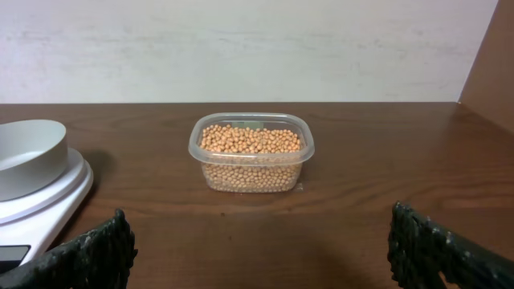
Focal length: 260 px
1. Estimate how far the bowl @ column 33, row 139 sits to the left or right of the gripper tips. Round it.
left: 28 cm
2. Where does the scale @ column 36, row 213 sit, left or right, with respect to the gripper?
left
